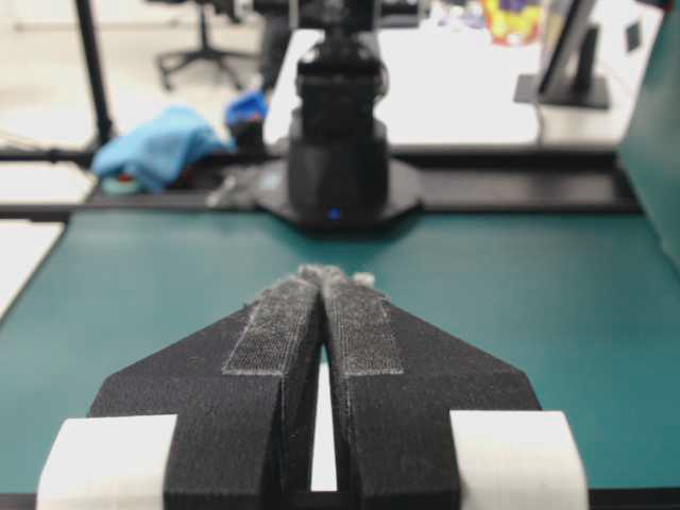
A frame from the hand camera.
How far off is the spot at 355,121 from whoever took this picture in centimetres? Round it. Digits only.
77
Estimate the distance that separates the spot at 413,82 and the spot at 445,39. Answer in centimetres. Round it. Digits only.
38
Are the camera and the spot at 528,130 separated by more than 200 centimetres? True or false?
false
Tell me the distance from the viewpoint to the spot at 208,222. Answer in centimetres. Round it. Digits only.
81
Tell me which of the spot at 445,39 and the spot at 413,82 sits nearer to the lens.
spot at 413,82
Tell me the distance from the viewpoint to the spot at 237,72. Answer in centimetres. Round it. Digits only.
341
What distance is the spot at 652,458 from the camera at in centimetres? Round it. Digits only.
50
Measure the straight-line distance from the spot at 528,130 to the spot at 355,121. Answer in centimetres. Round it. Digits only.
46
